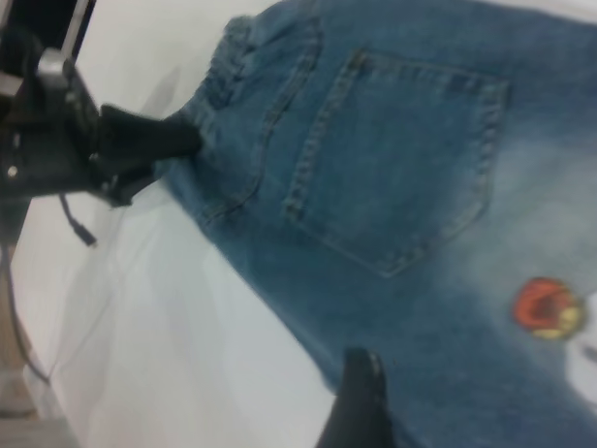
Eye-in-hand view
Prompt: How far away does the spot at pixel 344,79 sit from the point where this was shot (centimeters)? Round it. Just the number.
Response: 39

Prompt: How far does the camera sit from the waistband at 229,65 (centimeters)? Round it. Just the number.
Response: 47

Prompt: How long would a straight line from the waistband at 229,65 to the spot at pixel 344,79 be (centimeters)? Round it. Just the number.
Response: 12

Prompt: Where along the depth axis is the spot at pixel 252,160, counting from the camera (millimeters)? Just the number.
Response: 432

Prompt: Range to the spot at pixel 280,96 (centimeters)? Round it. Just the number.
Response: 42

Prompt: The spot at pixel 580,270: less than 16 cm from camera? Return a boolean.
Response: False

